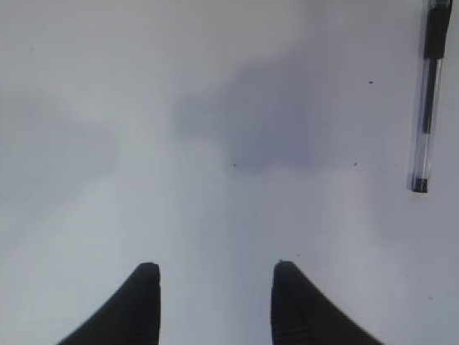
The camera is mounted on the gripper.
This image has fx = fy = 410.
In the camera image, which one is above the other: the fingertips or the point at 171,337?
the fingertips
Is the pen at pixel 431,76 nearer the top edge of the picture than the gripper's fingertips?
yes
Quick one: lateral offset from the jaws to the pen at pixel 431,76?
right by 0.137 metres
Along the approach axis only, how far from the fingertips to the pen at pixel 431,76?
0.167 metres
